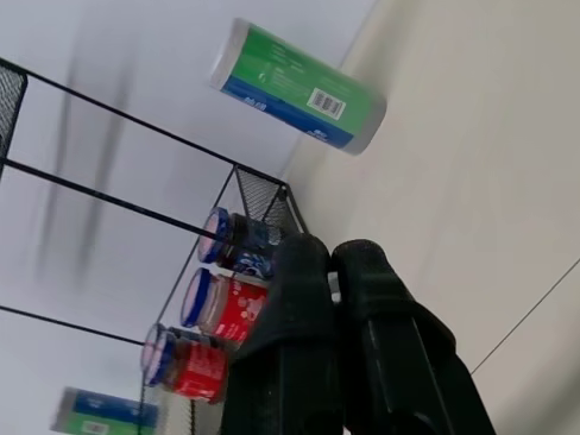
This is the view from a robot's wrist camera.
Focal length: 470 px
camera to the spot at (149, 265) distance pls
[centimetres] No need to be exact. 61 cm
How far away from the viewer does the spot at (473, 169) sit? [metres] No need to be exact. 0.28 m
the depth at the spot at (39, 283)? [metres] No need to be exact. 0.60 m
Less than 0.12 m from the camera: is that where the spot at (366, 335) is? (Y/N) Y
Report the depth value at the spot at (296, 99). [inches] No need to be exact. 15 in
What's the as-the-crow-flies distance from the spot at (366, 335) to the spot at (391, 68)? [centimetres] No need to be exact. 39 cm
